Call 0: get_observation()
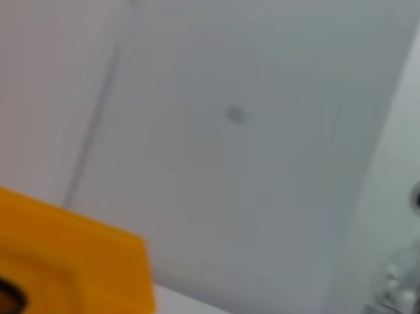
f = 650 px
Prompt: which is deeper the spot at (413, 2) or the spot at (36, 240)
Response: the spot at (413, 2)

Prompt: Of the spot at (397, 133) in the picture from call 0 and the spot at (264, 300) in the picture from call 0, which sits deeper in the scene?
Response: the spot at (397, 133) in the picture from call 0

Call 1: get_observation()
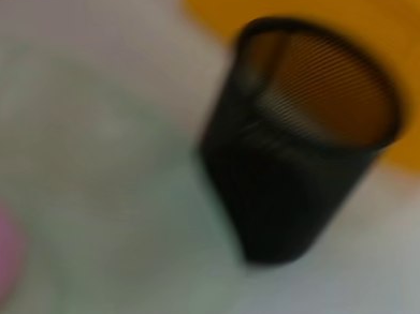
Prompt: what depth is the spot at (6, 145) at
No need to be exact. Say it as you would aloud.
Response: three hundred twenty millimetres

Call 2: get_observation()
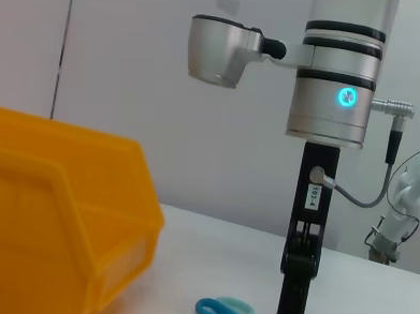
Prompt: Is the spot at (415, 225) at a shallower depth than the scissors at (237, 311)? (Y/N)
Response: N

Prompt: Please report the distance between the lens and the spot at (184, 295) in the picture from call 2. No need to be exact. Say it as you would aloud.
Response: five hundred fifty-four millimetres

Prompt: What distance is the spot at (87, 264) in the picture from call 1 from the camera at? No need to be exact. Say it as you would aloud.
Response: three hundred seven millimetres

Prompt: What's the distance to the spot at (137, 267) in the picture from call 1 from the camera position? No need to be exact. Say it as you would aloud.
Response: three hundred eight millimetres

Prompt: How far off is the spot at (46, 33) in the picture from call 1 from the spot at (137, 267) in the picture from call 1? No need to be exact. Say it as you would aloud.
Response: one hundred eighty-one millimetres

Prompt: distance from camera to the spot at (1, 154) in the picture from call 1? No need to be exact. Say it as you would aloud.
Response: three hundred twenty-one millimetres

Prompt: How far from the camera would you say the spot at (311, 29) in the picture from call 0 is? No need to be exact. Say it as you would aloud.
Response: eight hundred eighty-three millimetres

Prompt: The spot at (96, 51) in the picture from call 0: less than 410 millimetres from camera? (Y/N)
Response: N

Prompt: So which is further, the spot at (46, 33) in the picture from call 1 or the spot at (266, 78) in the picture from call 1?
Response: the spot at (46, 33) in the picture from call 1

